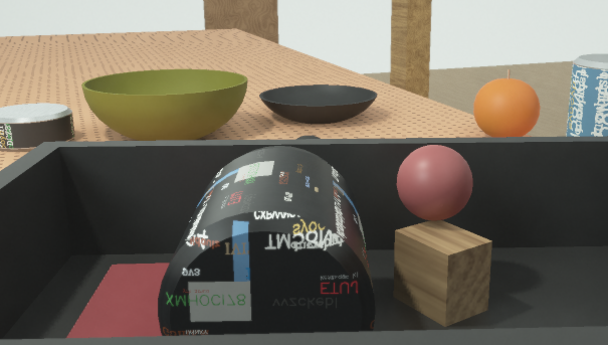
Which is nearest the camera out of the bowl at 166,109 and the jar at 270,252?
the jar
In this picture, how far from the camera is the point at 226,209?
28.5 centimetres
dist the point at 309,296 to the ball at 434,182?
12.4 centimetres
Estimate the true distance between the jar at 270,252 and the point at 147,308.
9.6 centimetres
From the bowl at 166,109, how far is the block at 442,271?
41.6 centimetres
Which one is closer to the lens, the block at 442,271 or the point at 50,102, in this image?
the block at 442,271
